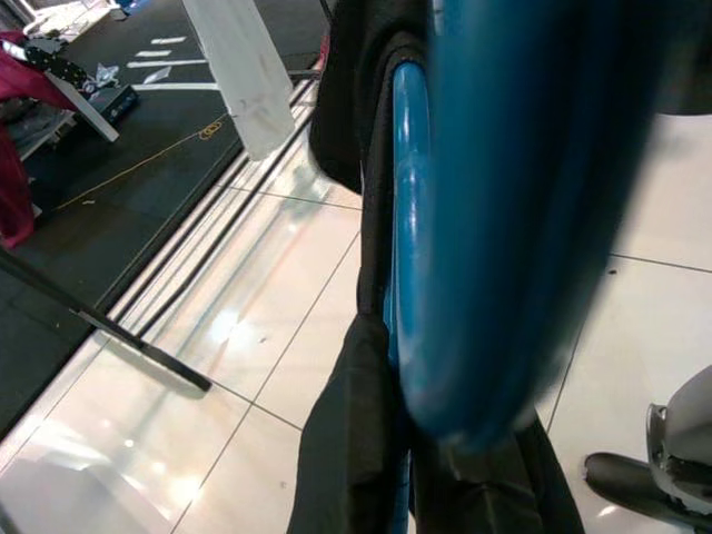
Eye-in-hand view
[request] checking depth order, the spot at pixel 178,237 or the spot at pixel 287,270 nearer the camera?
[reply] The spot at pixel 287,270.
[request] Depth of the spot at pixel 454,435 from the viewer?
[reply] 7.6 centimeters.
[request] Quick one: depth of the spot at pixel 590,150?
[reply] 6.1 centimeters.
